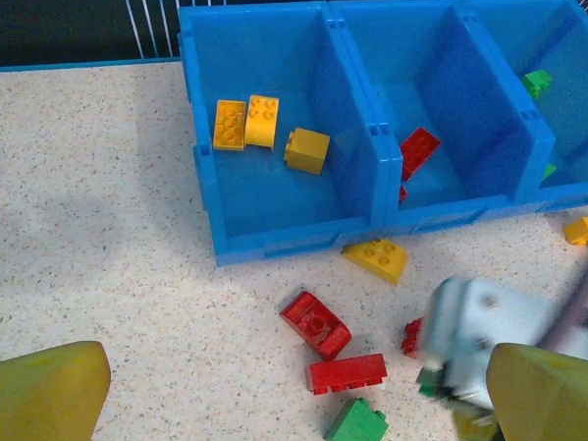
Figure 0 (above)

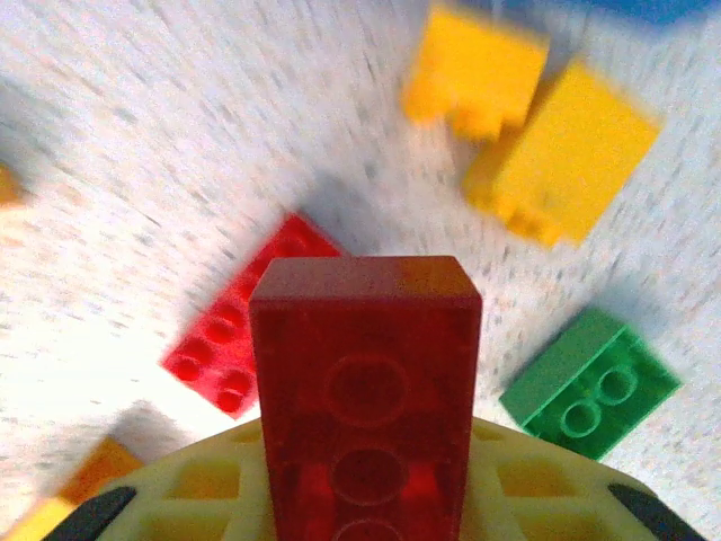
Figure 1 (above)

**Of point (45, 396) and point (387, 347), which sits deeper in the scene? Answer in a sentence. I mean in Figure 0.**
Of the two, point (45, 396) and point (387, 347), the farther is point (387, 347).

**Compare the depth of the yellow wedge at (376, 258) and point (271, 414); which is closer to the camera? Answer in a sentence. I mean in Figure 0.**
Comparing how far the yellow wedge at (376, 258) and point (271, 414) are from the camera, the nearer is point (271, 414).

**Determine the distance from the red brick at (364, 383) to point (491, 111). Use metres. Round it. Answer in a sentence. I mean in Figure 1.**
A straight line from the red brick at (364, 383) to point (491, 111) would be 0.08 metres long.

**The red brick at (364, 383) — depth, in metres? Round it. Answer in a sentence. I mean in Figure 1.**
The red brick at (364, 383) is at a depth of 0.06 metres.

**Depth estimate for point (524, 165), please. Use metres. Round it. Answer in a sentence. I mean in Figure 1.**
The photo places point (524, 165) at a depth of 0.12 metres.

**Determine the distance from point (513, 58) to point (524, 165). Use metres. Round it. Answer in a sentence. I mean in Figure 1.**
The straight-line distance between point (513, 58) and point (524, 165) is 0.03 metres.

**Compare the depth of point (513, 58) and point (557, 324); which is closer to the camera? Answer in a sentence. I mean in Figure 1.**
When point (513, 58) and point (557, 324) are compared by distance to the camera, the closer is point (513, 58).

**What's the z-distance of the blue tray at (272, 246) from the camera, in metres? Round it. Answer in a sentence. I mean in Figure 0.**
Seen from the camera, the blue tray at (272, 246) lies at a depth of 0.33 metres.

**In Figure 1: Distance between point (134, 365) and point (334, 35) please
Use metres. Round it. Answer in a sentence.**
Taking depth into account, point (134, 365) and point (334, 35) are 0.13 metres apart.

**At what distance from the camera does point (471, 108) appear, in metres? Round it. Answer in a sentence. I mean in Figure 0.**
The distance between the camera and point (471, 108) comes out to 0.42 metres.

